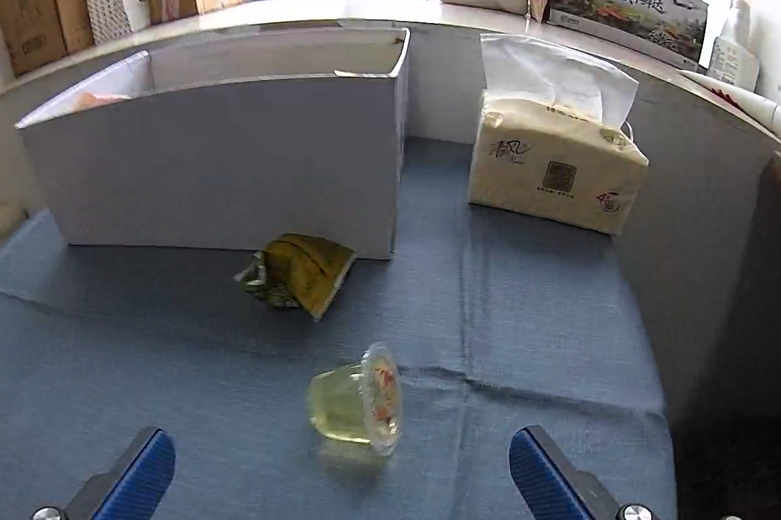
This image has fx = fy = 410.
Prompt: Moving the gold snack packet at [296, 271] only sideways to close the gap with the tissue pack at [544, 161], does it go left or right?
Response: right

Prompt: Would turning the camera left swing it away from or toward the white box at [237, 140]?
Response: toward

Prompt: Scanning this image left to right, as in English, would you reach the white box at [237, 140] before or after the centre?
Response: before

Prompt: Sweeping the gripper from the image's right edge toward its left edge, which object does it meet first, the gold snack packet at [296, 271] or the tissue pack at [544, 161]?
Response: the tissue pack

